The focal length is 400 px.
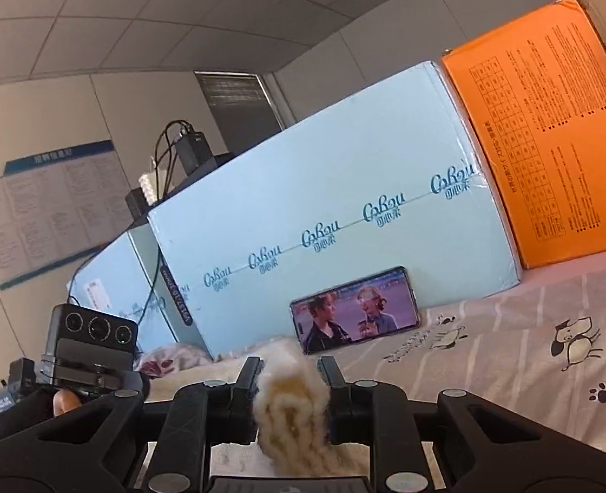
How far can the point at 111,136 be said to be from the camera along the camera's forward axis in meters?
2.72

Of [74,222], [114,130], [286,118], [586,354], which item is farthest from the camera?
[286,118]

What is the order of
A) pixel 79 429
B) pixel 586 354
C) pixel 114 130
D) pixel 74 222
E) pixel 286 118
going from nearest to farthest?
pixel 79 429, pixel 586 354, pixel 74 222, pixel 114 130, pixel 286 118

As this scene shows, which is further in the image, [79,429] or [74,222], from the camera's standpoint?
[74,222]

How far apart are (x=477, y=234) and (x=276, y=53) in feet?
13.86

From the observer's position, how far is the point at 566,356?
8.87 inches

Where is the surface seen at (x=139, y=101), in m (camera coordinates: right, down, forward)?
(-1.347, -1.231, 3.027)

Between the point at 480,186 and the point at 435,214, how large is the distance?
6.2 cm

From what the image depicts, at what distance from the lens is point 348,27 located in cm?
391.5

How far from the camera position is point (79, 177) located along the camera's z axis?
95.67 inches

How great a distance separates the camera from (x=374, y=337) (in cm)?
47.4

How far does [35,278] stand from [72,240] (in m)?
0.36

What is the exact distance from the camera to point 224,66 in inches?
151.60

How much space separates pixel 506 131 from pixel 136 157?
2.91m

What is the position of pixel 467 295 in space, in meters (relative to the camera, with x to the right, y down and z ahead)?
(0.197, 0.056, 0.450)

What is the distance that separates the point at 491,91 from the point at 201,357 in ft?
1.90

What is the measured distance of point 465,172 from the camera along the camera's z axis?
42.3 cm

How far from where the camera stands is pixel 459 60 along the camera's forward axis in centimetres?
43.3

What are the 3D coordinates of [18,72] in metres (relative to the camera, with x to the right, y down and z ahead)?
(-1.958, -1.250, 2.097)

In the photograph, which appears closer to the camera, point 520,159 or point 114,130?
point 520,159

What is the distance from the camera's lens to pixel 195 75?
3646 mm

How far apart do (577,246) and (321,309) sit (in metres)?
0.34

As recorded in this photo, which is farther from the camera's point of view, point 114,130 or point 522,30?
point 114,130
